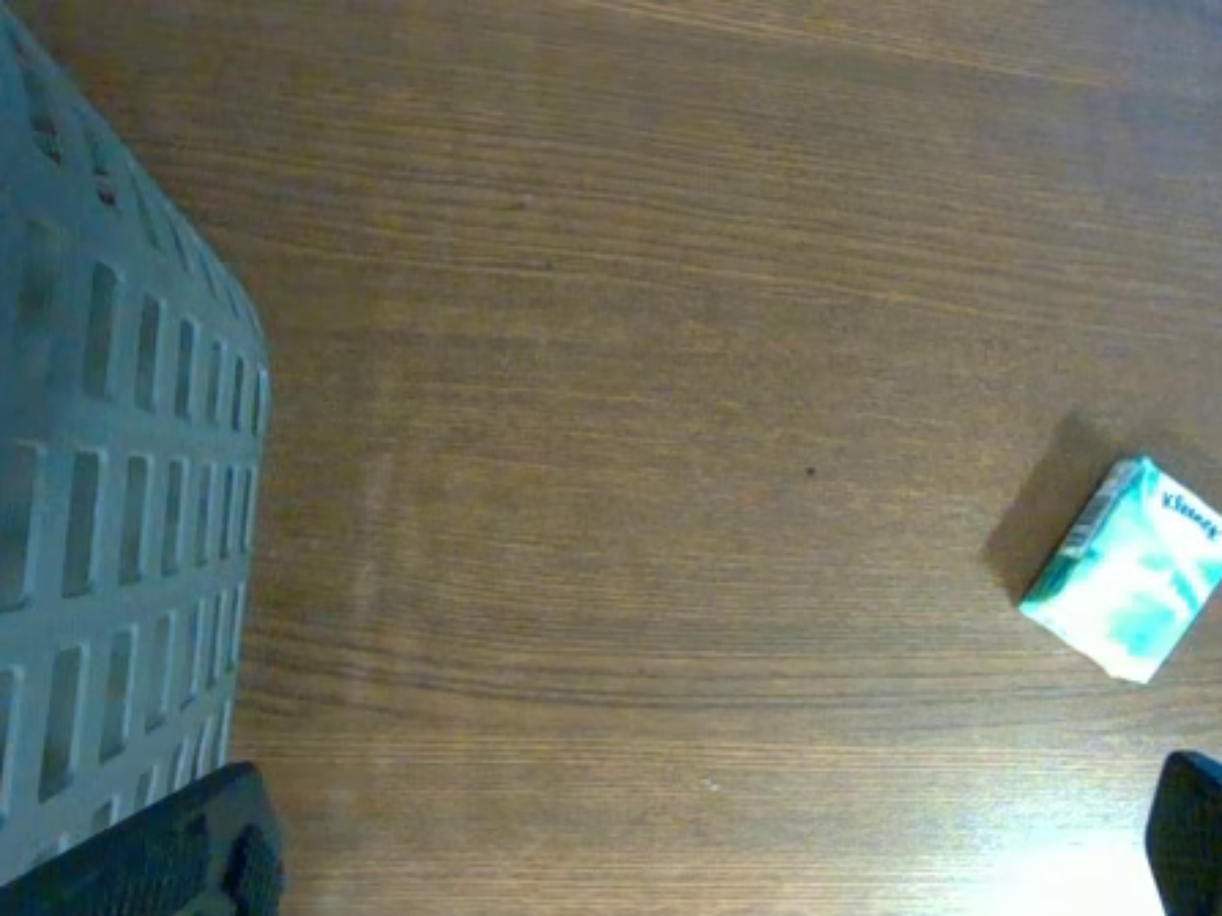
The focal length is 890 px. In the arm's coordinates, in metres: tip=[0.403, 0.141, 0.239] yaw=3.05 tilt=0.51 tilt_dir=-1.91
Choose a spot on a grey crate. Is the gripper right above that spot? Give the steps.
Grey crate: pixel (6, 493)
Going straight down, the gripper lands at: (627, 607)
Offset right in the picture ≈ -0.105 m
Offset up in the picture ≈ 0.035 m
Picture right, in the arm's axes = (cos(yaw), sin(yaw)) = (cos(3.05), sin(3.05)) = (-0.996, 0.091)
Picture up, in the arm's axes = (-sin(yaw), cos(yaw)) = (-0.091, -0.996)
Move = offset right × picture right + offset up × picture up = -0.105 × (-0.996, 0.091) + 0.035 × (-0.091, -0.996) = (0.101, -0.044) m
Target = tip + move = (0.403, 0.141) + (0.101, -0.044) = (0.504, 0.097) m
Length of the move = √(0.101² + (-0.044)²) = 0.110 m
Lined up (within 0.02 m)? 0.110 ≥ 0.02, so no
